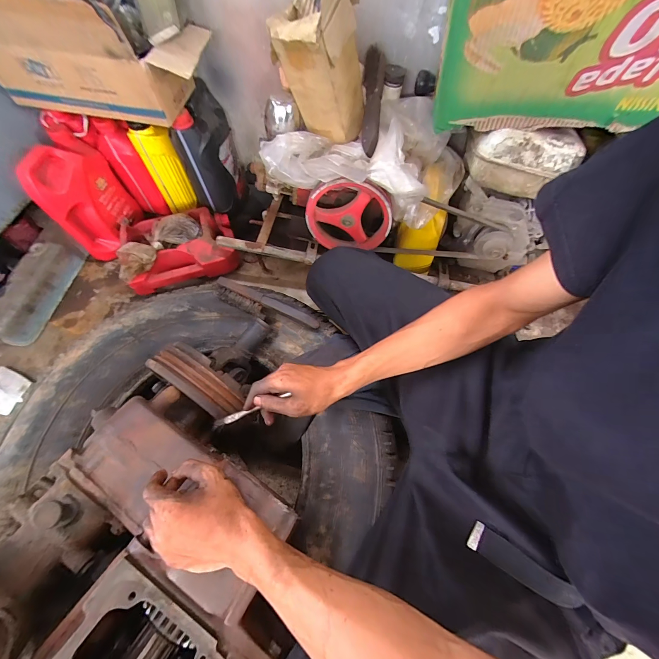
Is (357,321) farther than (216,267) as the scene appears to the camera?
No

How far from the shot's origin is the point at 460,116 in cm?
51.4

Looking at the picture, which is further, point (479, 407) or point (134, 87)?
point (134, 87)

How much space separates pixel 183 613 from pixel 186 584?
0.076ft

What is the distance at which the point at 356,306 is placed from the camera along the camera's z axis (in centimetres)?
49.0

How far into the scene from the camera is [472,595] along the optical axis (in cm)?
30.2

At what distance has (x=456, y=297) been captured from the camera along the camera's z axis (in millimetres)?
390

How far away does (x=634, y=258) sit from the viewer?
0.210 m

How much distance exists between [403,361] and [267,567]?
10.52 inches

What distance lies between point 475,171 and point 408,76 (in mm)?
290

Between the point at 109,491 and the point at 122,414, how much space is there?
0.097 meters

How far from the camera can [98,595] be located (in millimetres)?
293

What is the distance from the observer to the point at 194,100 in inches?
27.19

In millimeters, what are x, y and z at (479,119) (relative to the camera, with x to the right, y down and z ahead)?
(264, -369, 518)

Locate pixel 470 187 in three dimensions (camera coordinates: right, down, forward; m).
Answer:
(0.299, -0.303, 0.627)

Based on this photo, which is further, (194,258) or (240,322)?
(194,258)

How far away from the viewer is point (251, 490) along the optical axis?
0.365m

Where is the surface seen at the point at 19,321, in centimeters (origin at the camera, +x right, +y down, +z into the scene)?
(-76.3, -1.9, 72.5)

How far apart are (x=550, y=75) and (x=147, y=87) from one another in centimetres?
70.1

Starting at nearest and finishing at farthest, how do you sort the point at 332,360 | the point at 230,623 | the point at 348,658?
the point at 348,658, the point at 230,623, the point at 332,360

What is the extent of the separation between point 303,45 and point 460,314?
0.483 m

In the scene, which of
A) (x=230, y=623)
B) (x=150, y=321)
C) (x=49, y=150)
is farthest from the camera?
(x=49, y=150)

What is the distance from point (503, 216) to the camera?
0.625 m
